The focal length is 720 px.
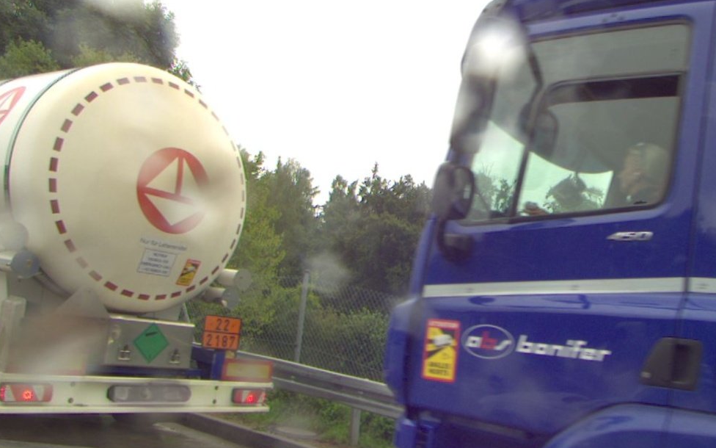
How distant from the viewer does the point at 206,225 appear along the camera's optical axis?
659 centimetres

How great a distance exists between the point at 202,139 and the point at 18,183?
1458 mm

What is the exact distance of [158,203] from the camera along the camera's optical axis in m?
6.19

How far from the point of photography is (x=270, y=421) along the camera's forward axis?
331 inches

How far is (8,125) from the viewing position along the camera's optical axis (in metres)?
6.21

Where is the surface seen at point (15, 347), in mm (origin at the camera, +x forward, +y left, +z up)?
(5256, 2355, -834)

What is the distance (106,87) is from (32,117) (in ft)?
1.93

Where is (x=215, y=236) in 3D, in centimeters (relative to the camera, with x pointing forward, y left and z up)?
(674, 126, -13)

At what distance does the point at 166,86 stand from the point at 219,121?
1.86 feet

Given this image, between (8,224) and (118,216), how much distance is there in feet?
2.70

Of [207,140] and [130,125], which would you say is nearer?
[130,125]

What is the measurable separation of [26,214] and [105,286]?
76 centimetres

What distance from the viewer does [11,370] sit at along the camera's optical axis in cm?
524

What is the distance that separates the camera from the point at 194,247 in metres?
6.53

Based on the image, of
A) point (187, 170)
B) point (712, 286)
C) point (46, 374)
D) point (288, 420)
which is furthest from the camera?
point (288, 420)

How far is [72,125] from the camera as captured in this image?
5913 mm

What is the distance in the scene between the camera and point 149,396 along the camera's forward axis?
6.08m

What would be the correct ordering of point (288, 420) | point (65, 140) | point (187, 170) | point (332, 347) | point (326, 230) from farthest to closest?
point (326, 230)
point (332, 347)
point (288, 420)
point (187, 170)
point (65, 140)

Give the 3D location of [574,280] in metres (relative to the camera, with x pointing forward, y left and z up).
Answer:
(2.62, -0.80, -0.20)

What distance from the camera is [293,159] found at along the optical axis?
7691 cm

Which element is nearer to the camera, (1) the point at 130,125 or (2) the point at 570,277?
(2) the point at 570,277

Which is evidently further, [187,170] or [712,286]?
[187,170]

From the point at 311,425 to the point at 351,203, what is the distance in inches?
2631
